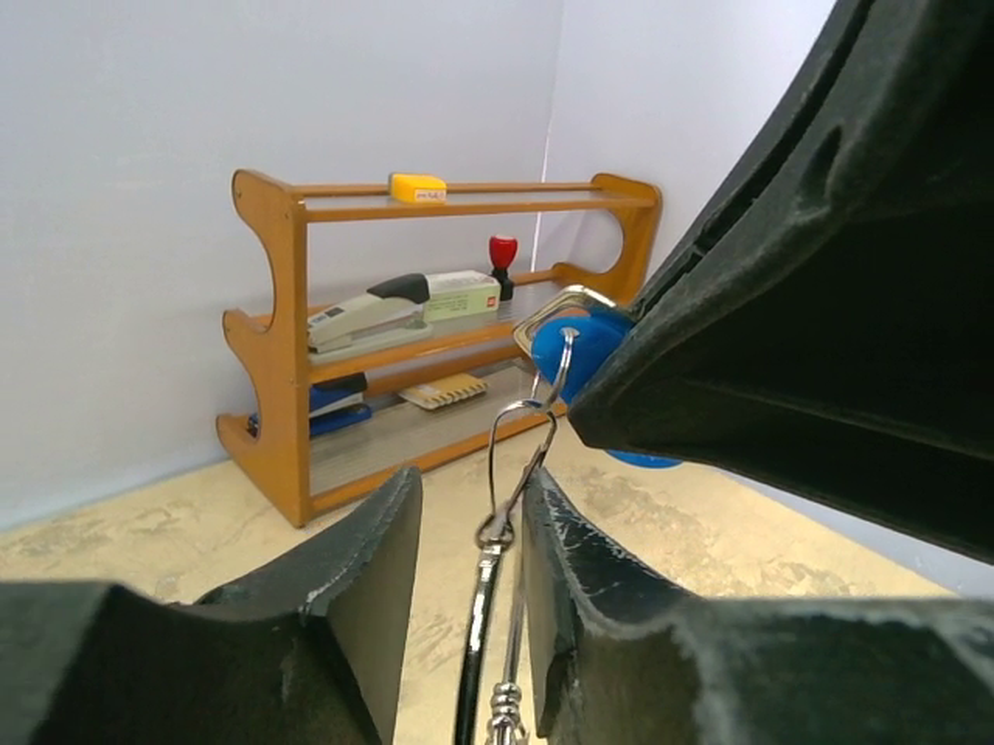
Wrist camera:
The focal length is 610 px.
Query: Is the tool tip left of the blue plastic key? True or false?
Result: True
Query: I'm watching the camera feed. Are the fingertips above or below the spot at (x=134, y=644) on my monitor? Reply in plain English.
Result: The fingertips appear above the spot at (x=134, y=644) in the frame.
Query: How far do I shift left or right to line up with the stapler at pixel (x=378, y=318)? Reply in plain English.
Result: Lining my fingers up with the stapler at pixel (x=378, y=318) takes a sideways move of 10.9 cm to the left.
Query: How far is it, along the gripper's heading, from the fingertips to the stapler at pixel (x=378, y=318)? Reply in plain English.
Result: To be level with the stapler at pixel (x=378, y=318), the gripper must still advance 34.5 cm.
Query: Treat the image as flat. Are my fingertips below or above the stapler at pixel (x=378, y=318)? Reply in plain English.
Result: In the image, the fingertips are below the stapler at pixel (x=378, y=318).
